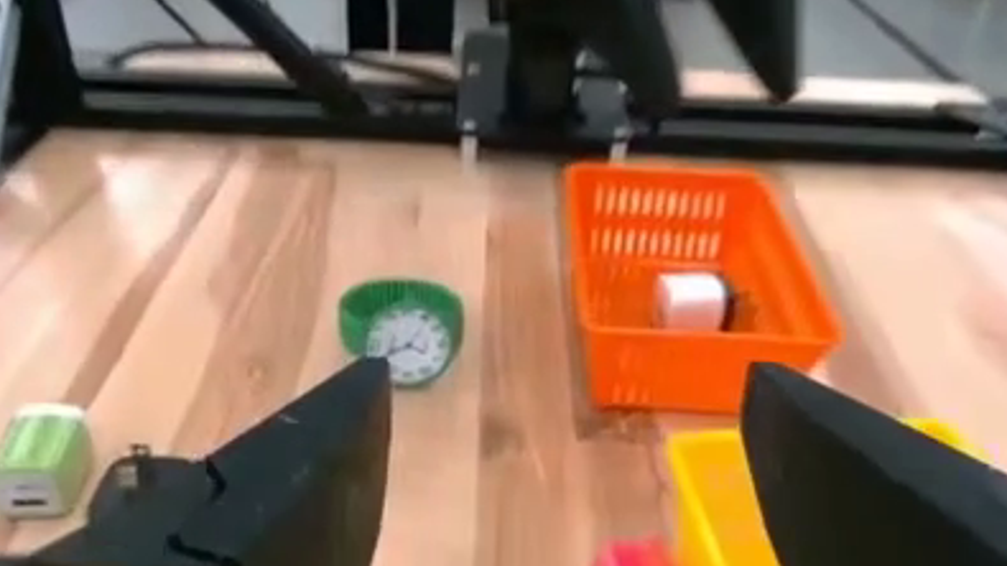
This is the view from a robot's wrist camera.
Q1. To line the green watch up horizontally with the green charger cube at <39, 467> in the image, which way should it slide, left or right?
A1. left

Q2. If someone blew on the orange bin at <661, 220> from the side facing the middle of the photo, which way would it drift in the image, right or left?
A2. right

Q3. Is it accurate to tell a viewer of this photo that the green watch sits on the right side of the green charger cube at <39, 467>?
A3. yes

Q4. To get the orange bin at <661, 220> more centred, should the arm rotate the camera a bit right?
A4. yes

